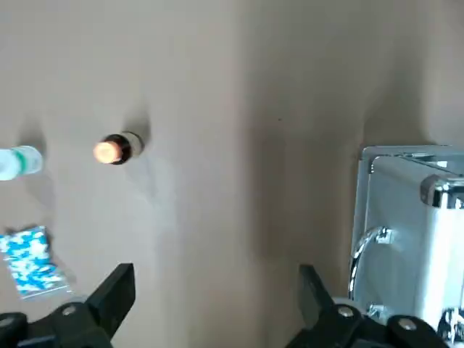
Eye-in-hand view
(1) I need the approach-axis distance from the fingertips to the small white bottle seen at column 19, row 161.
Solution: roughly 262 millimeters
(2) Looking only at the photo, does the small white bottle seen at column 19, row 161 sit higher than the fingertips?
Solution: yes
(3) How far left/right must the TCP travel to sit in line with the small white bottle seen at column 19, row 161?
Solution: 315 millimeters to the left
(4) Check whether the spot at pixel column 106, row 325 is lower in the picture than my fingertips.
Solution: yes
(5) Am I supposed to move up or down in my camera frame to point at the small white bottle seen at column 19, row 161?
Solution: up
